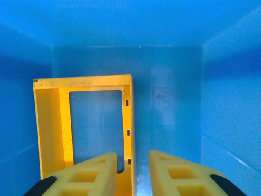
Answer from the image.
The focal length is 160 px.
Horizontally, the frame brick at <50, 122> is offset from the gripper to the left.
The estimated depth of the frame brick at <50, 122> from the camera is 5 inches.
